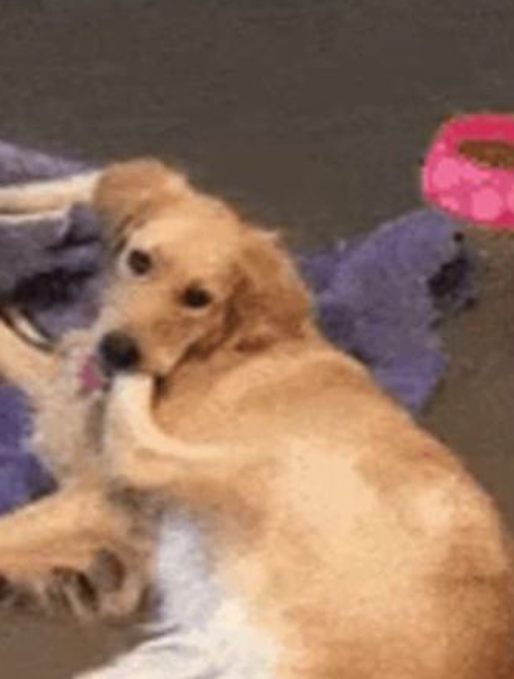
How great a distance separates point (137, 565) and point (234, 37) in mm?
1273

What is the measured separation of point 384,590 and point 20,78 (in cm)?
131

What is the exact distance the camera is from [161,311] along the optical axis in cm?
191

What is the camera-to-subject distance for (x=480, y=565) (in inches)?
67.5

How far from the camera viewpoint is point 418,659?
1625mm

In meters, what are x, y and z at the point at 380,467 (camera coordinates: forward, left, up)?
(1.76, -0.10, -0.11)

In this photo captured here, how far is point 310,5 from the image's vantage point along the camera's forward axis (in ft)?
10.1

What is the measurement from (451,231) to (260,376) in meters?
0.56

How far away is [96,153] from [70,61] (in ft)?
0.91

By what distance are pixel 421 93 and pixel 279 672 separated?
136 cm

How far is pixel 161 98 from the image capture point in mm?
2775

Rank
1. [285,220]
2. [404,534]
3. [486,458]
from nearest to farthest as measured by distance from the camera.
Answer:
[404,534] < [486,458] < [285,220]

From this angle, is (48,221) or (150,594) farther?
(48,221)

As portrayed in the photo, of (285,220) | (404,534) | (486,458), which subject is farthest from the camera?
(285,220)

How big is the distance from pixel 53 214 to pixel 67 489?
47cm

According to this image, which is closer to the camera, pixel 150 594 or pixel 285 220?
pixel 150 594

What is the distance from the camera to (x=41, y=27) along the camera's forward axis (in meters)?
2.93

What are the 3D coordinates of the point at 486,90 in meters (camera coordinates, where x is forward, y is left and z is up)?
(2.90, -0.31, 0.33)

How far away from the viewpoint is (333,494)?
1747 millimetres

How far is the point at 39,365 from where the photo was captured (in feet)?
6.88

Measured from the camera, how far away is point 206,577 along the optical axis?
5.85 feet

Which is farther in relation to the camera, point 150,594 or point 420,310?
point 420,310

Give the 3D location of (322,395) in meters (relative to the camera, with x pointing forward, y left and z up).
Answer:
(1.86, -0.06, -0.05)
